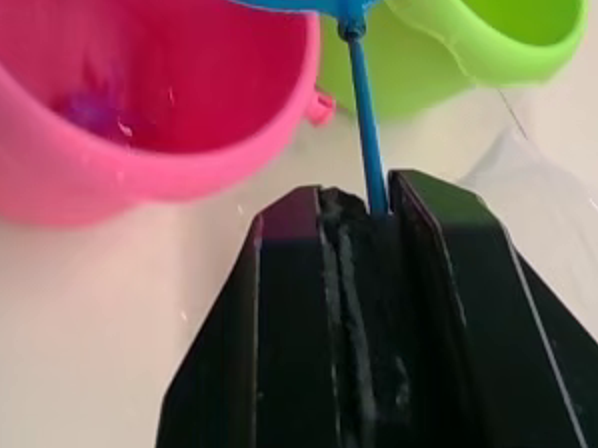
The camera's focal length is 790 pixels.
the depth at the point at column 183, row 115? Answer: 268 mm
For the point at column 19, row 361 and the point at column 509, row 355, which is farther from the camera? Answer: The point at column 19, row 361
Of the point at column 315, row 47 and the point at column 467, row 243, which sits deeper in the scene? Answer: The point at column 315, row 47
